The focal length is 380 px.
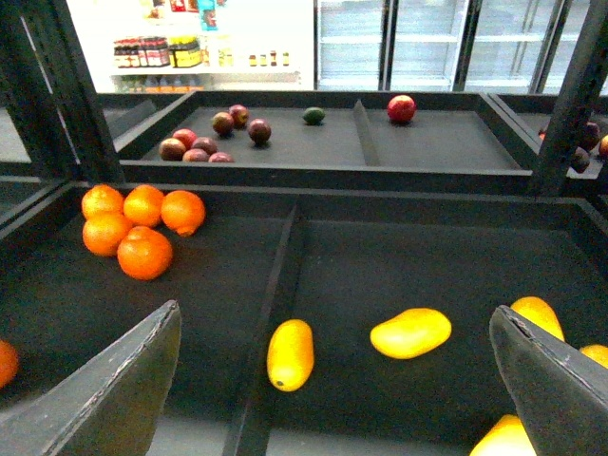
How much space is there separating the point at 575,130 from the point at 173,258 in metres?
0.837

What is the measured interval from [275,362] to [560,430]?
1.537 feet

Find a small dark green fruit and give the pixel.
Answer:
[314,116]

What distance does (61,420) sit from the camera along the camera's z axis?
0.061 m

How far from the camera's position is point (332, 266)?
764 millimetres

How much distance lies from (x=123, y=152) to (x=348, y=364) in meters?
0.883

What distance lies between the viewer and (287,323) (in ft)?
1.898

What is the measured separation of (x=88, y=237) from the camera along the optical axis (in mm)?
752

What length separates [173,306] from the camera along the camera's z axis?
3.74 inches

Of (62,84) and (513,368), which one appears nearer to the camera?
(513,368)

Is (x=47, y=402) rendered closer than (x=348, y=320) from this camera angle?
Yes

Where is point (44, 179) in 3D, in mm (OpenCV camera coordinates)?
(-640, -132, 921)

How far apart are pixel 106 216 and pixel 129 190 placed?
0.125 meters

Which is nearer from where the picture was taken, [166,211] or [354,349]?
[354,349]

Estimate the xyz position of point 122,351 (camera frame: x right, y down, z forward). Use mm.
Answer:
(-37, 24, 77)

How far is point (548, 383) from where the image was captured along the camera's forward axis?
0.261ft

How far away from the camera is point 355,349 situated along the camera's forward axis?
58.7 cm

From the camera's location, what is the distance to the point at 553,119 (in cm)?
74.9
